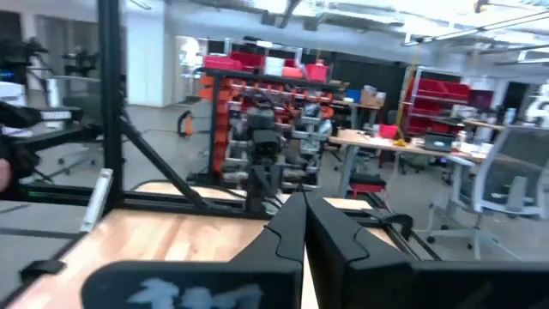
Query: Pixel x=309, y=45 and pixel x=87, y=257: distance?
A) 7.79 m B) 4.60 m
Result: B)
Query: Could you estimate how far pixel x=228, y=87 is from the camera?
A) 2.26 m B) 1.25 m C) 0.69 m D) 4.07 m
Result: A)
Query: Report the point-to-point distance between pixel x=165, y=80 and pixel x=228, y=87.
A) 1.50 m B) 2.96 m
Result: B)
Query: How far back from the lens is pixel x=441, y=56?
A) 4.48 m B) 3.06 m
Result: A)
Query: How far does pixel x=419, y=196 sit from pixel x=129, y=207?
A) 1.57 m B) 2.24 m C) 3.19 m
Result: C)
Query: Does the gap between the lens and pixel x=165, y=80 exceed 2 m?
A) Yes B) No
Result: A)
